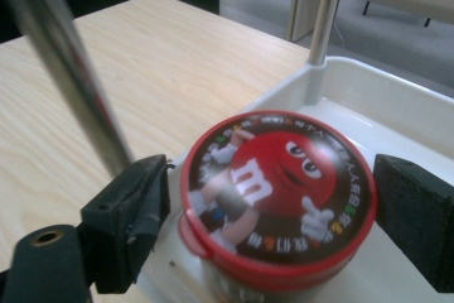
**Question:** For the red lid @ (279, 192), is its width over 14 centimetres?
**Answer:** No

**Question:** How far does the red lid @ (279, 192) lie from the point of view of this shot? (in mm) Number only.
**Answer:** 81

